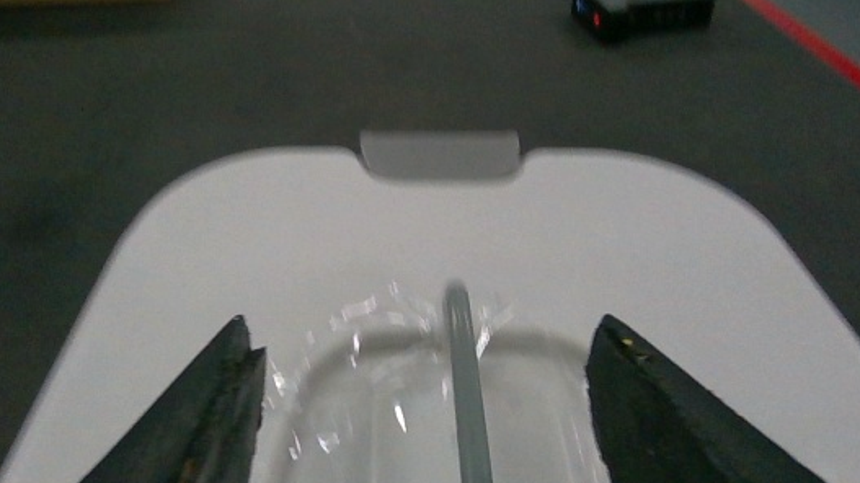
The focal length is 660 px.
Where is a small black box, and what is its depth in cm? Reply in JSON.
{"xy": [616, 8], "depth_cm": 71.8}
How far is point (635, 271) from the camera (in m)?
0.198
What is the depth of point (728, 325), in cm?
18.6
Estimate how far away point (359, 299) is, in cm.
21.7
